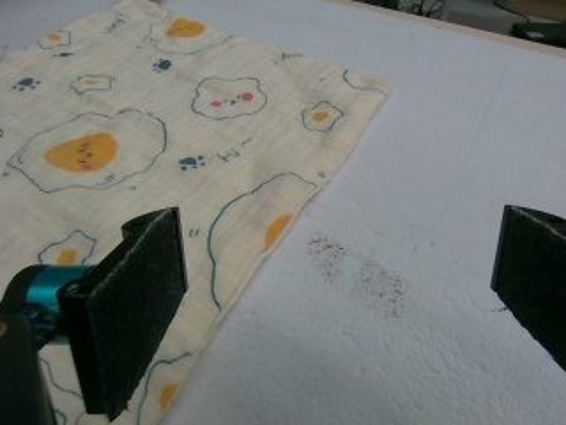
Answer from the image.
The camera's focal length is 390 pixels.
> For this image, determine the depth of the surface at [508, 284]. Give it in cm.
9.1 cm.
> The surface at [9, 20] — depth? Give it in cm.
36.7 cm.
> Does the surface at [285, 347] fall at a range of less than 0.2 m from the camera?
Yep.
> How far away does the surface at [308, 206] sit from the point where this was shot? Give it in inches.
7.8 in.
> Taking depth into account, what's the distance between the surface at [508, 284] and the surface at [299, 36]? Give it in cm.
30.6 cm.
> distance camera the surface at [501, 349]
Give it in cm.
14.6 cm.
